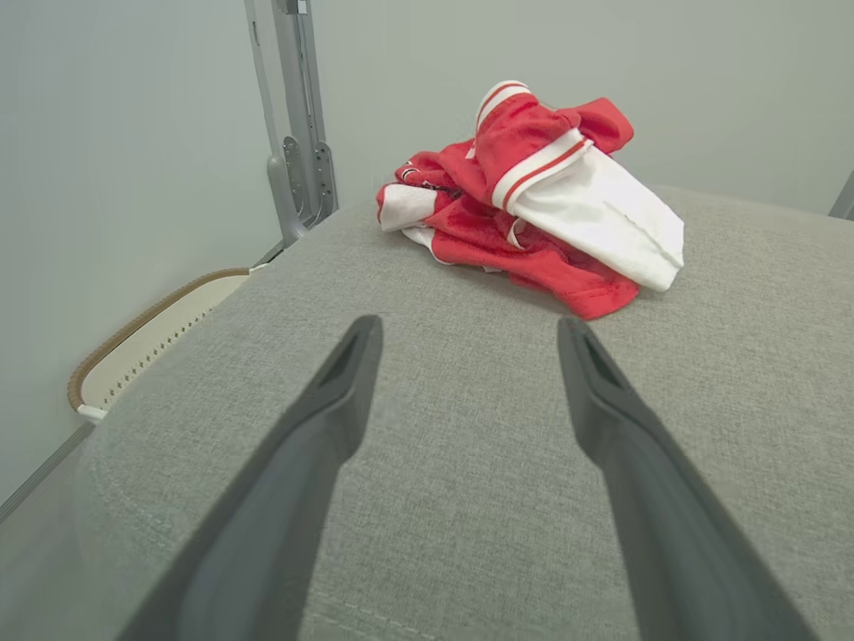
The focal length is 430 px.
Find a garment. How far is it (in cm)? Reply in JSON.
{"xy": [517, 203], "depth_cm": 26.5}
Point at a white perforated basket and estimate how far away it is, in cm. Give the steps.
Pixel: (114, 366)
Endpoints: (74, 407), (223, 270)
Apparent size = √((223 - 74)² + (407 - 270)²) = 202 px
Physical size ≈ 25.6 cm
Depth = focal length · physical size / apparent size = 430 · 25.6 / 202 = 54.5 cm
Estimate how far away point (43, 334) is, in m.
0.465
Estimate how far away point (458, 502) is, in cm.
19.3
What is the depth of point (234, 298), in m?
0.303
